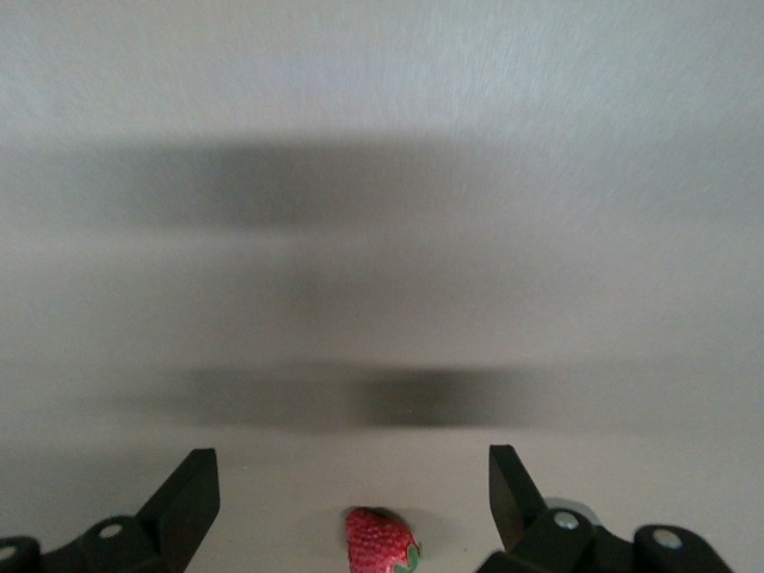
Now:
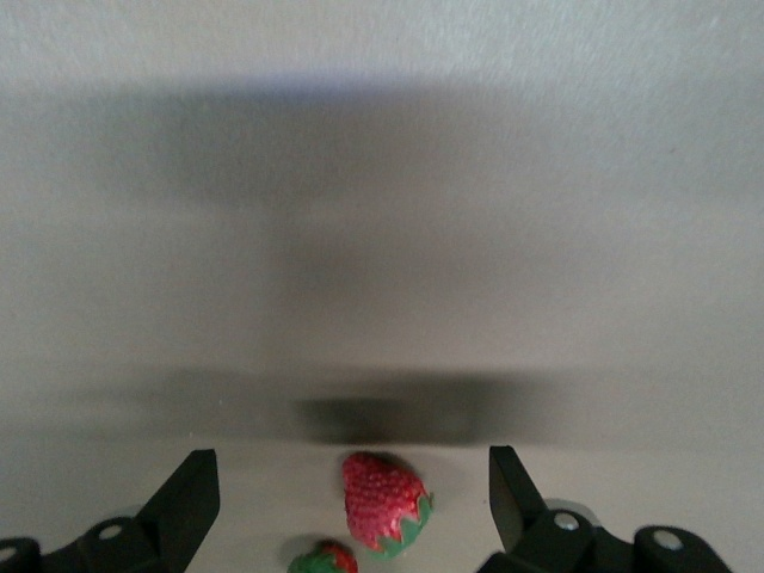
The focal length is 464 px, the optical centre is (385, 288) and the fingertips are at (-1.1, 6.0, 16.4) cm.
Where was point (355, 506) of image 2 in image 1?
[356, 555]
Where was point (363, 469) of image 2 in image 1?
[363, 523]
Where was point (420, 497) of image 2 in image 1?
[410, 546]
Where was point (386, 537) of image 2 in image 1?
out of view
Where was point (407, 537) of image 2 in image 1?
out of view
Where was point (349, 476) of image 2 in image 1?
[351, 529]
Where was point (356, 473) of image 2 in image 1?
[357, 526]
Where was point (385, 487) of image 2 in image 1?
[381, 538]
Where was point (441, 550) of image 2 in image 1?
out of view
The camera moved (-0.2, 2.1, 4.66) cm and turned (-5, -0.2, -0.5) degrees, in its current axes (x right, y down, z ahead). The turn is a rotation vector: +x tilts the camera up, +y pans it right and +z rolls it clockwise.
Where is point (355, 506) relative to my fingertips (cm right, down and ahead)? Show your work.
Same point in image 1: (356, 555)
Lens distortion: small
Without the rotation = (356, 555) rotated by (5, 0.2, 0.5) degrees = (357, 503)
Disparity in y = 503 - 506 = -3 px, too small to triangulate
Depth ≈ 16.7 cm
Right of the camera = (x - centre x) · depth / focal length = (355 - 385) · 16.7 / 464 = -1.1 cm
Down from the camera = (y - centre y) · depth / focal length = (506 - 288) · 16.7 / 464 = 7.8 cm
Offset = (right, down, depth) - fingertips = (-1.1, 7.8, 16.7) - (-1.1, 6.0, 16.4) = (0.0, 1.8, 0.3) cm
Between the fingers? no
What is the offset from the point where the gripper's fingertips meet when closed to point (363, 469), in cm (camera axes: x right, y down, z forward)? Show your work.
Same point in image 1: (363, 523)
Lens distortion: small
Without the rotation = (363, 523) rotated by (5, 0.2, 0.5) degrees = (364, 474)
Disparity in y = 474 - 469 = 5 px, too small to triangulate
Depth ≈ 17.3 cm
Right of the camera = (x - centre x) · depth / focal length = (363 - 385) · 17.3 / 464 = -0.8 cm
Down from the camera = (y - centre y) · depth / focal length = (469 - 288) · 17.3 / 464 = 6.7 cm
Offset = (right, down, depth) - fingertips = (-0.8, 6.7, 17.3) - (-1.1, 6.0, 16.4) = (0.3, 0.7, 0.9) cm
Between the fingers? maybe
